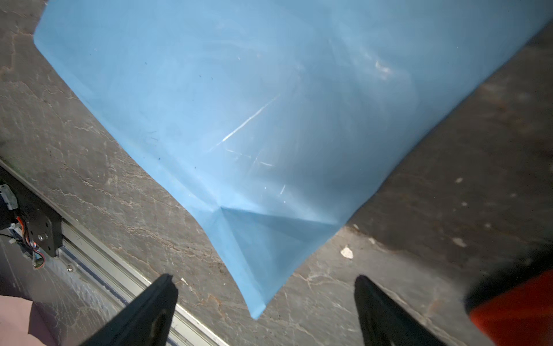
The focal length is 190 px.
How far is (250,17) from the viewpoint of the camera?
0.352 feet

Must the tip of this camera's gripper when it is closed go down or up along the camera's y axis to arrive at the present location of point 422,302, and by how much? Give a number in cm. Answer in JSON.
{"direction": "down", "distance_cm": 2.1}

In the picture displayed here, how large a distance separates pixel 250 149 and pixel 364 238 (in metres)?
0.088

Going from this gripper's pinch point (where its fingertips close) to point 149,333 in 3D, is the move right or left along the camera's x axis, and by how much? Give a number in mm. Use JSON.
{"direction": "left", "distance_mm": 48}

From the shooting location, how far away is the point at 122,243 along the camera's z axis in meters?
0.216

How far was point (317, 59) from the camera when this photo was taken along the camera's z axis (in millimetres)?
102

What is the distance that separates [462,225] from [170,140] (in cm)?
18.9

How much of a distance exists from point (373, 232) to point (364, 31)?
0.327 feet

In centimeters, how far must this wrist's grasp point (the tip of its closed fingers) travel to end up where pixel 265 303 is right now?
8.2

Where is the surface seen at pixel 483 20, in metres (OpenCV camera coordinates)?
(0.088, -0.058, 0.079)

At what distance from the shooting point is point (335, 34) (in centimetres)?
9.6

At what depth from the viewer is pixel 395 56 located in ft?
0.298

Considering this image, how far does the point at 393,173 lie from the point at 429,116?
2.9cm

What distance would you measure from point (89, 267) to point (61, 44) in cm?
24.6

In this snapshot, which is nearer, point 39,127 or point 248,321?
point 248,321

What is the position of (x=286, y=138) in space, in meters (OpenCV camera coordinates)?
(0.012, -0.020, 0.119)

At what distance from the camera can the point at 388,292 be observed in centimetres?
12.1

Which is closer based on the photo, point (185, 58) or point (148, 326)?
point (148, 326)

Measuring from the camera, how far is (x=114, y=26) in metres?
0.142

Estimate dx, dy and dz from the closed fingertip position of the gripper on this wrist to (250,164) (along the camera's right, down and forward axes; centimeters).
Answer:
(-1.2, -5.6, 3.7)

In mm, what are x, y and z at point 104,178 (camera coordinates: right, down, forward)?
(-166, 5, 198)

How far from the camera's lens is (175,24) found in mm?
124

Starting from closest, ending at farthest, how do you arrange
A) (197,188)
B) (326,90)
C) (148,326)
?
(148,326) < (326,90) < (197,188)

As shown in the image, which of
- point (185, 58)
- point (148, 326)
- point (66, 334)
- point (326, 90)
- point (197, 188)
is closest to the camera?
point (148, 326)

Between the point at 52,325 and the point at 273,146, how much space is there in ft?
1.832

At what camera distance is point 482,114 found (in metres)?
0.086

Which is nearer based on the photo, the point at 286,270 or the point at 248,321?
the point at 286,270
